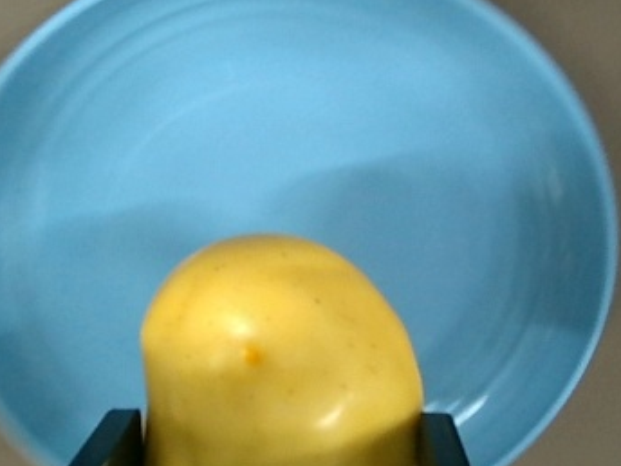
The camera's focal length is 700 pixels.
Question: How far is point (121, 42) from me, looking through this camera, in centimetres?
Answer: 19.4

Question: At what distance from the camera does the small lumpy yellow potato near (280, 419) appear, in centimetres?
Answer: 14.0

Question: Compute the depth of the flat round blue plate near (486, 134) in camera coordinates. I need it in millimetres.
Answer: 208

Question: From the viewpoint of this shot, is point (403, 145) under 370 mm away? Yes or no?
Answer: yes

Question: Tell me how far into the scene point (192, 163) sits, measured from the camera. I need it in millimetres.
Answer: 215

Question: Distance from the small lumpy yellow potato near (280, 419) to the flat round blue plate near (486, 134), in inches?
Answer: 4.4

